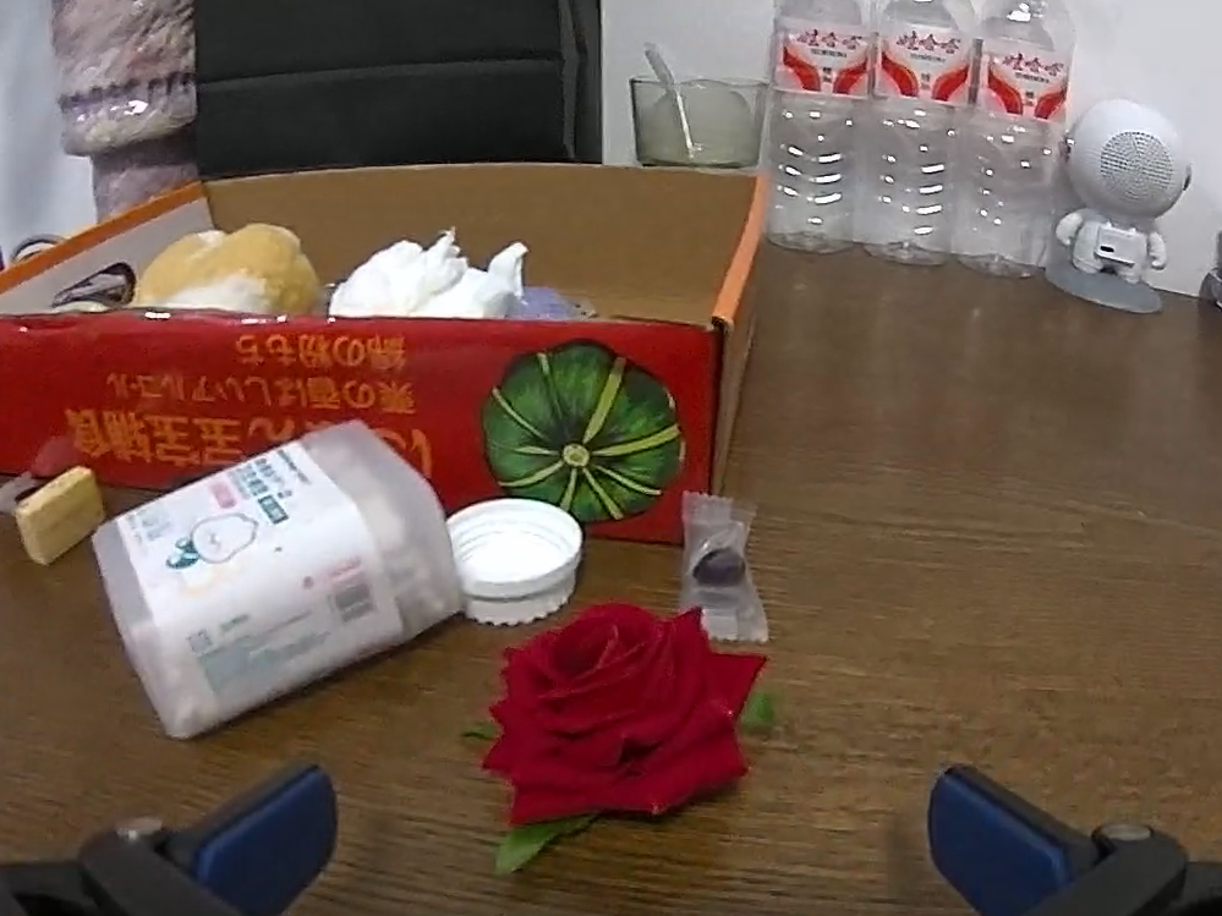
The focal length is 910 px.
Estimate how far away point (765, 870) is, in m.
0.181
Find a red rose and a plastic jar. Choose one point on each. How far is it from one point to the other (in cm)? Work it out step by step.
Red rose: at (626, 723), depth ≈ 17.9 cm
Plastic jar: at (278, 574), depth ≈ 19.8 cm
Gap in the image plane ≈ 8.5 cm
Depth gap = 19.8 − 17.9 = 1.9 cm
Total distance = √(gap in the image plane² + depth gap²) = √(8.5² + 1.9²) = 8.7 cm
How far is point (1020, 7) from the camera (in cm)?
44.7
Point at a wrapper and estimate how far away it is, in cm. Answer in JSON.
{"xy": [721, 561], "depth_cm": 25.6}
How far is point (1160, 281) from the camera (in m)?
0.557
